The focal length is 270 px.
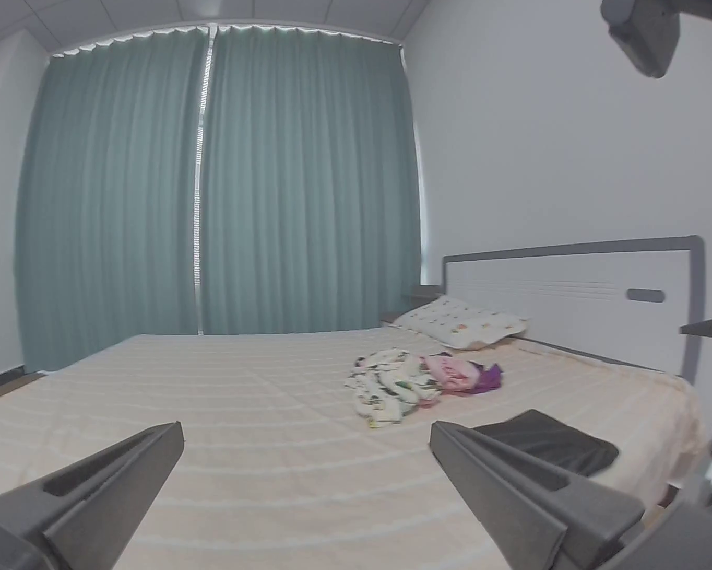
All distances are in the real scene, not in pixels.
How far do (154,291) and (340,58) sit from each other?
2401mm

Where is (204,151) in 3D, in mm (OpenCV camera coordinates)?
(-1031, -967, 1607)

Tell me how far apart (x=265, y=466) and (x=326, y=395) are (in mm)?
320

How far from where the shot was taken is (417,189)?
2185 millimetres

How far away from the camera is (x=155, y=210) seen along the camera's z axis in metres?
1.512

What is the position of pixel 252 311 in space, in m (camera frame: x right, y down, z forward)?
(-0.708, 0.179, 1.775)

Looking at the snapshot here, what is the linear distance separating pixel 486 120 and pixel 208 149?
5.953 ft

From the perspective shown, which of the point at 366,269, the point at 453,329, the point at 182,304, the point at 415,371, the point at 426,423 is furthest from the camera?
the point at 366,269

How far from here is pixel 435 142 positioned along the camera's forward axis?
1919 mm

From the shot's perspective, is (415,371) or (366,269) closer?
(415,371)

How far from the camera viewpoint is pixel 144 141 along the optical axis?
145.1 cm

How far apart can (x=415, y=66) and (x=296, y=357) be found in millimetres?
2507

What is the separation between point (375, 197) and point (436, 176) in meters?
0.487

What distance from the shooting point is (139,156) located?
1444 mm

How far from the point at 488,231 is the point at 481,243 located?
0.093 m

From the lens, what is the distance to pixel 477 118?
1486 millimetres

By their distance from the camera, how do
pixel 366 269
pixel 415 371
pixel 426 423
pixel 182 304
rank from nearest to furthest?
pixel 426 423 → pixel 415 371 → pixel 182 304 → pixel 366 269

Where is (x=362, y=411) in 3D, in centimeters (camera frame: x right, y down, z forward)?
(2.2, 28.8, 58.7)

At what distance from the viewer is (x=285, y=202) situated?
72.01 inches

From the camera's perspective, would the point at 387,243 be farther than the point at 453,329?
Yes

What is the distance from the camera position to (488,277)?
148.6 centimetres

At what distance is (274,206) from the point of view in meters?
1.803

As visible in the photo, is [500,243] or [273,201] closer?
[500,243]
